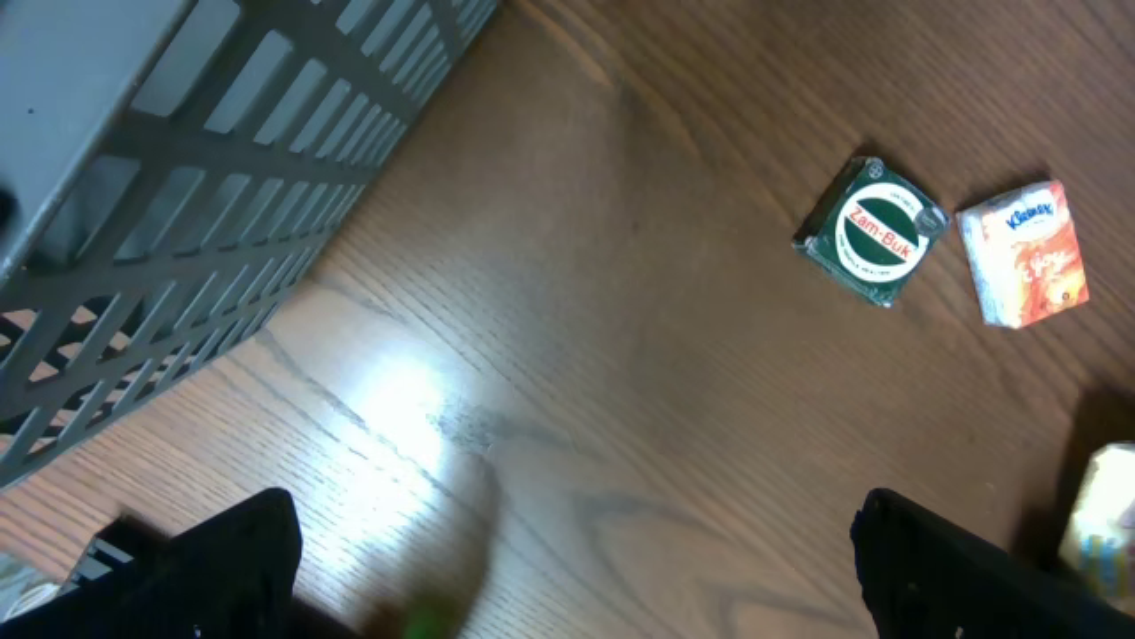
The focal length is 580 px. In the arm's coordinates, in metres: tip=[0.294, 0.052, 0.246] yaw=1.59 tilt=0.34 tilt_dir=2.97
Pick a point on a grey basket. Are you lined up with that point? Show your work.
Grey basket: pixel (187, 176)
Spot straight below the gripper: (541, 324)
Offset right in the picture: about -0.091 m
Offset up in the picture: about 0.062 m
Picture right, in the arm's axes = (cos(yaw), sin(yaw)) = (cos(1.59), sin(1.59)) = (-0.019, 1.000)
Picture up, in the arm's axes = (-sin(yaw), cos(yaw)) = (-1.000, -0.019)
Move = offset right * picture right + offset up * picture up = -0.091 * (-0.019, 1.000) + 0.062 * (-1.000, -0.019) = (-0.060, -0.092) m
Target = tip + move = (0.294, 0.052) + (-0.060, -0.092) = (0.234, -0.040) m
Length of the move = sqrt((-0.060)^2 + (-0.092)^2) = 0.110 m
Lined up (within 0.02 m)? 0.110 >= 0.02, so no
